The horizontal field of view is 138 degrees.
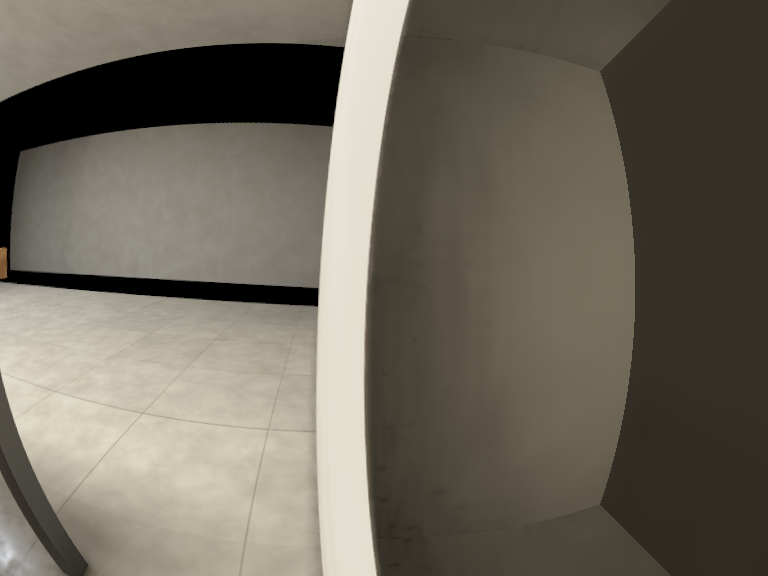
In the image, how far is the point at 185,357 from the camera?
176.8cm

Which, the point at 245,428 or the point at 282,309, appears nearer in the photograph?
the point at 245,428

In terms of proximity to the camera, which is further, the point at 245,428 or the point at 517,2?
the point at 245,428

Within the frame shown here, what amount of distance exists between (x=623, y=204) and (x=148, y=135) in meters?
7.180

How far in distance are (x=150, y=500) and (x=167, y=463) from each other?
0.198m

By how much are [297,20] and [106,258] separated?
5720mm

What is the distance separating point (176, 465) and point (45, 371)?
127.1cm

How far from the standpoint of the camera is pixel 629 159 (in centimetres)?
7.0

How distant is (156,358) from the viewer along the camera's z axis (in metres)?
1.654

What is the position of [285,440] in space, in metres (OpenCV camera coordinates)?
(-0.387, 0.599, 1.119)

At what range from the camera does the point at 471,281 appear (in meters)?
0.175

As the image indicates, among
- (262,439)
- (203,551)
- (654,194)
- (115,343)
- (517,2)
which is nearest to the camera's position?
(654,194)

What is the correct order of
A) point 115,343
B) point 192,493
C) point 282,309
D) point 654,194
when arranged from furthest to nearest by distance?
point 282,309 → point 115,343 → point 192,493 → point 654,194

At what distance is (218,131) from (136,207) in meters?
2.186

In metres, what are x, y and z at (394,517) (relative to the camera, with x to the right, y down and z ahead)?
(0.011, 0.251, 0.288)

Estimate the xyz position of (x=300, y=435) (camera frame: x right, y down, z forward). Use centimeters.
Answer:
(-33.8, 59.7, 117.1)

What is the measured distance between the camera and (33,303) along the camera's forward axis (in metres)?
2.123

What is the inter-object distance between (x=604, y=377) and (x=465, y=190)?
0.139 meters

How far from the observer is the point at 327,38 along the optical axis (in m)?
2.615

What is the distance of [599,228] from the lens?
0.085m

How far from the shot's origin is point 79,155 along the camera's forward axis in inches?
166.64

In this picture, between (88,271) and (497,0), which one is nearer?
(497,0)

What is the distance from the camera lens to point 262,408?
1.340 meters
